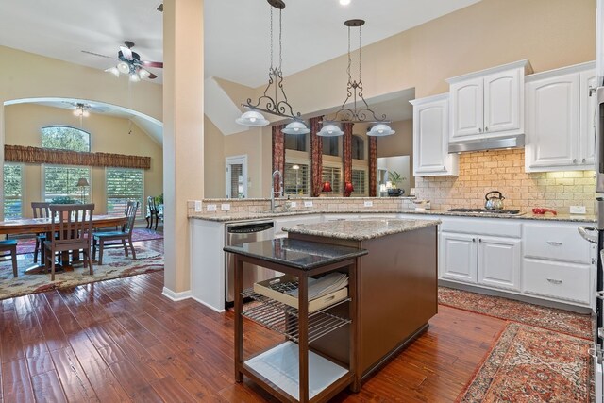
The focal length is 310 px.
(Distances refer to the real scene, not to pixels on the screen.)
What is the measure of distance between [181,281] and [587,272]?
400 centimetres

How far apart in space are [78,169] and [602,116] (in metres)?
11.0

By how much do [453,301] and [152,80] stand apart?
702cm

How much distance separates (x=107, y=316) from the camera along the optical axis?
290cm

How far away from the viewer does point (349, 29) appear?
454 centimetres

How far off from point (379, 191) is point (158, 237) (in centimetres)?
632

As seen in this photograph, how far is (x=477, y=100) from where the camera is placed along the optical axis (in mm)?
3586

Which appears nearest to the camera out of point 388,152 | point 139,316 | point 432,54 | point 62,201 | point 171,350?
point 171,350

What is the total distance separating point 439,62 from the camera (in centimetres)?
421

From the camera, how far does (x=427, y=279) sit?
8.24 feet

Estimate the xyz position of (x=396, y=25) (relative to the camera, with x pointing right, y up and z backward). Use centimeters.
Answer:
(135, 249, -440)

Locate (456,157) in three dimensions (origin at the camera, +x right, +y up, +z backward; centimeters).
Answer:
(201, 58, -404)

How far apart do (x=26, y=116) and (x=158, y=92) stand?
169 inches

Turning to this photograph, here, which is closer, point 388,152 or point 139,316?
point 139,316

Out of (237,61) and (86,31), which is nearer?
(86,31)

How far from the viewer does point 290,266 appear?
5.00 feet

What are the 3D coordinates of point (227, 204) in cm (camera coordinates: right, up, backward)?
(-90, -3, -377)

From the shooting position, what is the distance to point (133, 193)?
1009cm

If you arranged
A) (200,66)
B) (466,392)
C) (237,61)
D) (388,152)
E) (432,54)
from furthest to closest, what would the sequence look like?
(388,152), (237,61), (432,54), (200,66), (466,392)

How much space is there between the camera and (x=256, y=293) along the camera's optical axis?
5.97 ft

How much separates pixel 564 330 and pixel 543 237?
2.92 feet

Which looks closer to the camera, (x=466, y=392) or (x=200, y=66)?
(x=466, y=392)

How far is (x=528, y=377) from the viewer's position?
6.27ft
